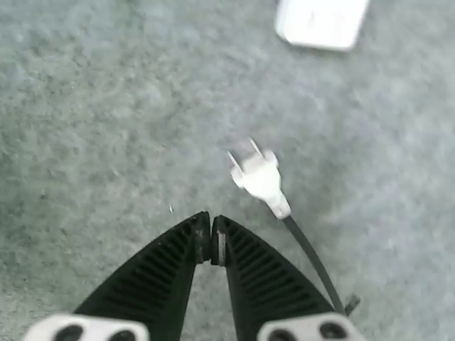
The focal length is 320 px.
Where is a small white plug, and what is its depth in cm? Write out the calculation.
Location: (254, 173)
Edge pixels: (239, 186), (279, 175)
Size in pixels = sqrt((279 - 239)^2 + (186 - 175)^2) = 41 px
Actual size ≈ 2.3 cm
Depth = focal length * actual size / size in pixels = 320 * 2.3 / 41 = 18.0 cm
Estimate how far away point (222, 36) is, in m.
0.143
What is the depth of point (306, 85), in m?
0.157
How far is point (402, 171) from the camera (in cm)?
18.7
